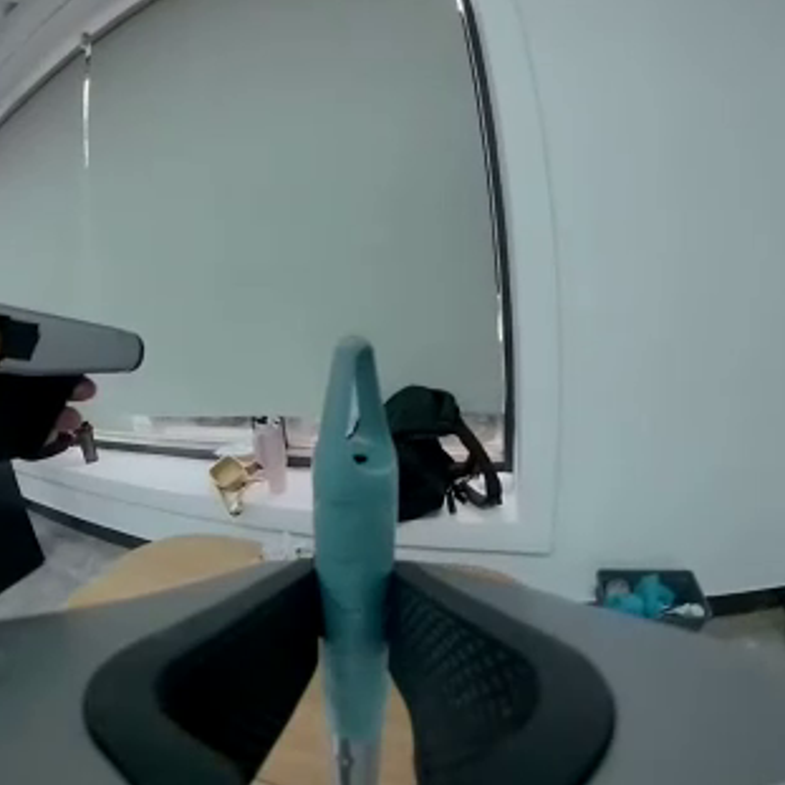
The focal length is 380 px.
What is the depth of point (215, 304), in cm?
134.4
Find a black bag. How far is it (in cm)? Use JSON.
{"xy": [420, 415], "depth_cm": 99.1}
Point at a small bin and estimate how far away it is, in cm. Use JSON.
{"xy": [680, 581], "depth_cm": 70.4}
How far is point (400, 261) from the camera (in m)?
1.123
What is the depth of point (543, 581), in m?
0.940
